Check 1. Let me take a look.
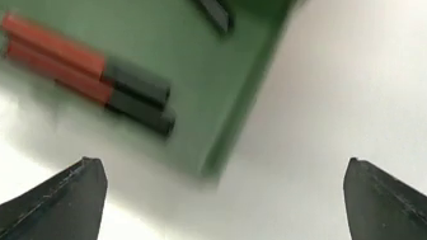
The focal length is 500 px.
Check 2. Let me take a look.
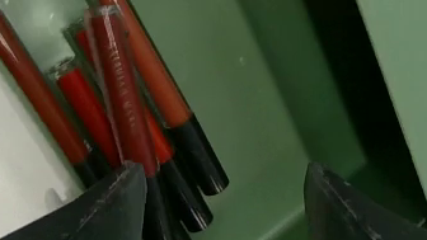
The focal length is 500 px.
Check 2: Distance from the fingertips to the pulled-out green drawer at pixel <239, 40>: 9.9 cm.
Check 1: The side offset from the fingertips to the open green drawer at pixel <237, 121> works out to 0.8 cm to the right.
